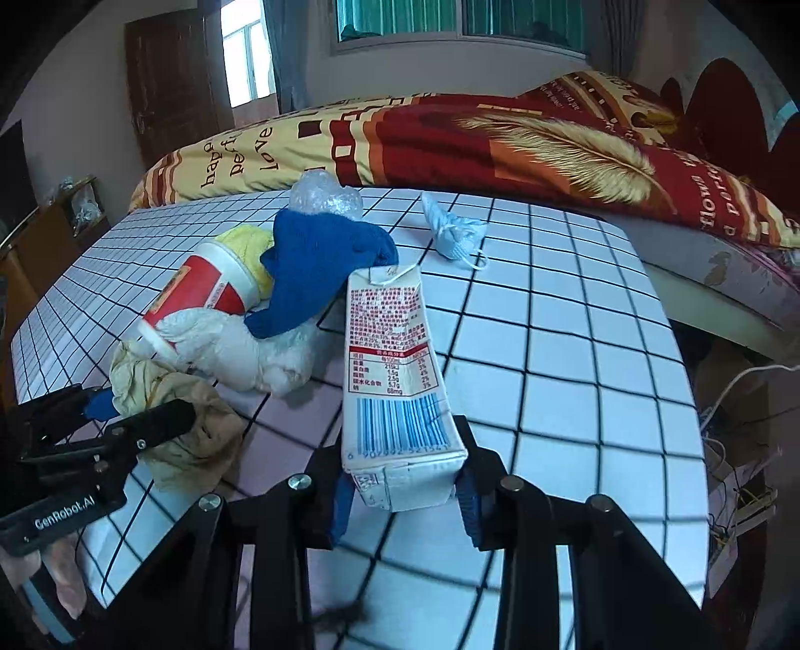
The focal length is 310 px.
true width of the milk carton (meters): 0.03
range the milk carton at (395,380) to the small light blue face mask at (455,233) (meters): 0.16
